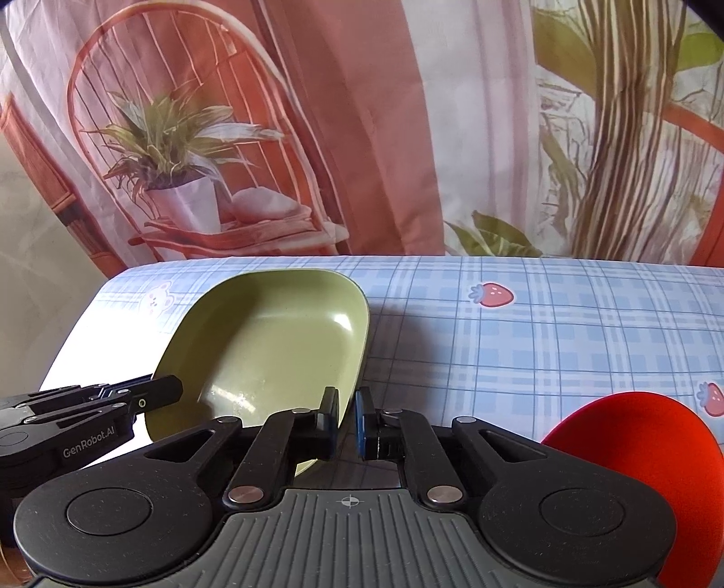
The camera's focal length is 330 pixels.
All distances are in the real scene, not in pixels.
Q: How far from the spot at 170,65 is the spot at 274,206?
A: 212 millimetres
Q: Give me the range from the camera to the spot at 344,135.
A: 283 millimetres
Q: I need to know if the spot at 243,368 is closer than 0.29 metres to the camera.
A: yes
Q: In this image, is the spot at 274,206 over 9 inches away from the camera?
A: yes
